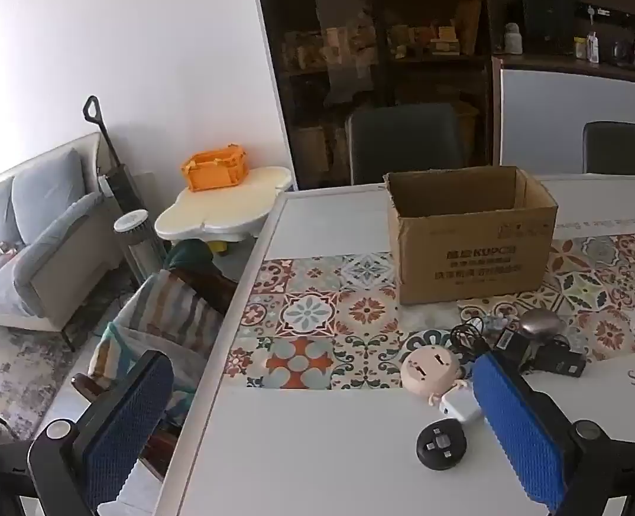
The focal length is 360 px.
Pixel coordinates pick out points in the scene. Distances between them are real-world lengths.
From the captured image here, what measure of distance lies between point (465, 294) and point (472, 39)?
44.26 inches

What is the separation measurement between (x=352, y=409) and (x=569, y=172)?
134.3cm

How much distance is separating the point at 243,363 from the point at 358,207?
1.491ft

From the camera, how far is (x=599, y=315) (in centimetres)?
42.3

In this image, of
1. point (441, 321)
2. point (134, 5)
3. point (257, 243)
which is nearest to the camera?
point (441, 321)

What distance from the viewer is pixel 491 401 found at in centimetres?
9.6

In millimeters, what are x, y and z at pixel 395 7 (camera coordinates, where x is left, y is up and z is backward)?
(-320, 1036, -1223)

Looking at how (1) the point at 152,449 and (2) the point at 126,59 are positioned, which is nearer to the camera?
(1) the point at 152,449

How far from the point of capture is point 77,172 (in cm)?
177.6

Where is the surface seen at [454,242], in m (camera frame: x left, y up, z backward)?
(-0.179, 0.019, -0.449)

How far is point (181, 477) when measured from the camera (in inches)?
13.79

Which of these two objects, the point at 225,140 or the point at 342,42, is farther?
the point at 225,140

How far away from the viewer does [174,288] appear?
23.59 inches

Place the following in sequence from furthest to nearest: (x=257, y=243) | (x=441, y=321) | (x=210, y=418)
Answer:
(x=257, y=243), (x=441, y=321), (x=210, y=418)

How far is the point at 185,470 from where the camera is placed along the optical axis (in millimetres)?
359

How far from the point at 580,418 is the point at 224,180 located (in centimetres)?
164.9

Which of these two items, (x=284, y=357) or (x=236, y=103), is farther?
(x=236, y=103)

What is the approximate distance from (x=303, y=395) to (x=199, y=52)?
67.46 inches

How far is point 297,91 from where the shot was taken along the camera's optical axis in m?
1.351

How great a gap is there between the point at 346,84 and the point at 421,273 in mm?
1104

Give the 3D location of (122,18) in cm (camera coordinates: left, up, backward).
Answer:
(105.1, 127.0, -142.3)

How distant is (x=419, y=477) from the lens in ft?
1.045

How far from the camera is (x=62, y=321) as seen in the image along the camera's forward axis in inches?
60.64
